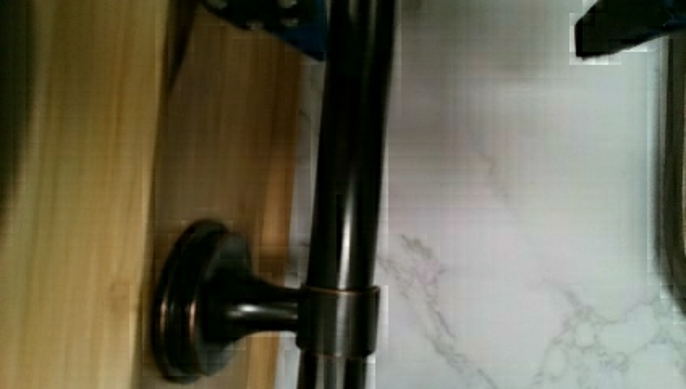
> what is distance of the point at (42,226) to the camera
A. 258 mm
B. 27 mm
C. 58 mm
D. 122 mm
D.
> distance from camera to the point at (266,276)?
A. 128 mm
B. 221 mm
B.
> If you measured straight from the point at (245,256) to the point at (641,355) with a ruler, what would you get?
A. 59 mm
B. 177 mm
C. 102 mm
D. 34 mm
B.
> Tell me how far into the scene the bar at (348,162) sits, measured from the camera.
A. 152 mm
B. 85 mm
A.
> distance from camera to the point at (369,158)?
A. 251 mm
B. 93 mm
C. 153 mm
C.
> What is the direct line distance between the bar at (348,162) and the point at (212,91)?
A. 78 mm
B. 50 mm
B.
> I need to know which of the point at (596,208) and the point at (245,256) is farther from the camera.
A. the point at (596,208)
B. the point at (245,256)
A.
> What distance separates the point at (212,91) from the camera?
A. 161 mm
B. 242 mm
A.
